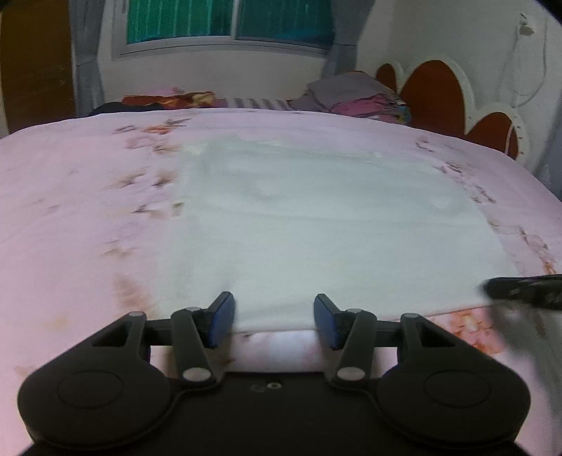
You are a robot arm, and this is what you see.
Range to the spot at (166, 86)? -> 1536 mm
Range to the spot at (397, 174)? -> 347 mm
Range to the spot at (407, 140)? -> 519 mm
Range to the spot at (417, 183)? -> 340 mm
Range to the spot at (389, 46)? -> 1541 mm
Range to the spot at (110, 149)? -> 310 mm
